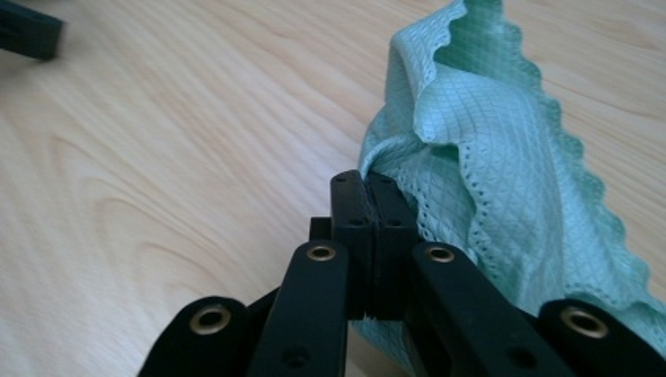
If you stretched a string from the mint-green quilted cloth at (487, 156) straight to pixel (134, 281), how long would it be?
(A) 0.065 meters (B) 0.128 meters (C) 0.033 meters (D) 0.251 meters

B

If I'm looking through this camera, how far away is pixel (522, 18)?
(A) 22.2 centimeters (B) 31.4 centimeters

A

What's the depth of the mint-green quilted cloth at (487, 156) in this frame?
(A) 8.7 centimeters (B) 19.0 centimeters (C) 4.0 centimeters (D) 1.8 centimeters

A

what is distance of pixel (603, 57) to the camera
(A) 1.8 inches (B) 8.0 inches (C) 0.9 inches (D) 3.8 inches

B

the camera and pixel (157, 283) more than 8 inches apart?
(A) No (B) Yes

A

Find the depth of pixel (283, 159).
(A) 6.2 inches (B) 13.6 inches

A

